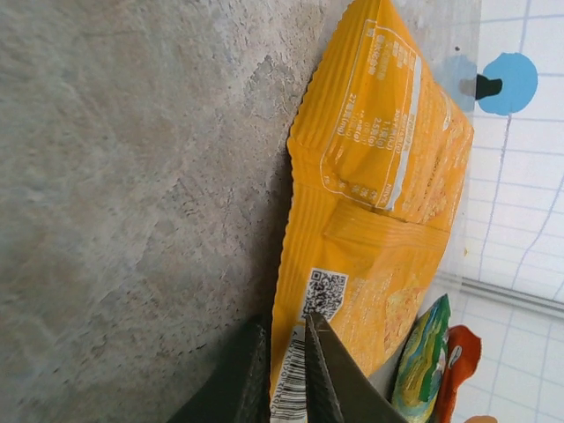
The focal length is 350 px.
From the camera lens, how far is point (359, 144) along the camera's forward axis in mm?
93

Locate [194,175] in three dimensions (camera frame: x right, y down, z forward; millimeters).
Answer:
(-17, -7, 67)

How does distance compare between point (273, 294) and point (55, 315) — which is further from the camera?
point (273, 294)

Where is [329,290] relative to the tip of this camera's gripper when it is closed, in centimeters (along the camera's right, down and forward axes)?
(1.2, -1.1, 0.4)

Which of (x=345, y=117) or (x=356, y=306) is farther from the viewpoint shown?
(x=356, y=306)

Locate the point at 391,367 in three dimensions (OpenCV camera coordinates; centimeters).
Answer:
(8.9, 12.4, 27.6)

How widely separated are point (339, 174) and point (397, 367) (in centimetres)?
26.3

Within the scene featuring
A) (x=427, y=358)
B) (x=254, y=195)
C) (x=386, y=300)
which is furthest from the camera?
(x=427, y=358)

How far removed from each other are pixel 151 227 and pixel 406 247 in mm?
101

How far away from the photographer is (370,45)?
0.290 feet

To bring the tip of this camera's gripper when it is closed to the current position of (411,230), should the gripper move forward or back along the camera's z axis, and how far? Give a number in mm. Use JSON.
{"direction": "forward", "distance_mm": 33}

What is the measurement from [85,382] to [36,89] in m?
0.04

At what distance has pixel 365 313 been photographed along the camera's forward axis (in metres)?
0.12

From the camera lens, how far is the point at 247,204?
8.3cm

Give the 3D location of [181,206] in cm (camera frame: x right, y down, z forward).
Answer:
(-1.9, -0.1, 6.6)

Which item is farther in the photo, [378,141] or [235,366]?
[378,141]

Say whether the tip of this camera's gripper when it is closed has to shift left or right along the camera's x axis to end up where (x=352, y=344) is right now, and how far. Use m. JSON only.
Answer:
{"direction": "right", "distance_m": 0.024}

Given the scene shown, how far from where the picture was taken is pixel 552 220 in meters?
0.56

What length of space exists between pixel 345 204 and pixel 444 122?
56 millimetres

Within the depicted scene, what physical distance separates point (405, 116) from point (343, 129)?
21mm

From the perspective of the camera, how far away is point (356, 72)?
0.289 feet

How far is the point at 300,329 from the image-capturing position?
9.4 centimetres

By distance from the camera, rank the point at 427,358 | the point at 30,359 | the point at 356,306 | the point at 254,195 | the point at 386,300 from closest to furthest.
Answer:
the point at 30,359, the point at 254,195, the point at 356,306, the point at 386,300, the point at 427,358

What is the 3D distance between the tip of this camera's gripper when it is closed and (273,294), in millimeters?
11

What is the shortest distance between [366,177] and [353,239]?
0.02m

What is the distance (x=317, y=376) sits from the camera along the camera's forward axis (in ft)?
0.21

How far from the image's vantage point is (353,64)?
8.8 cm
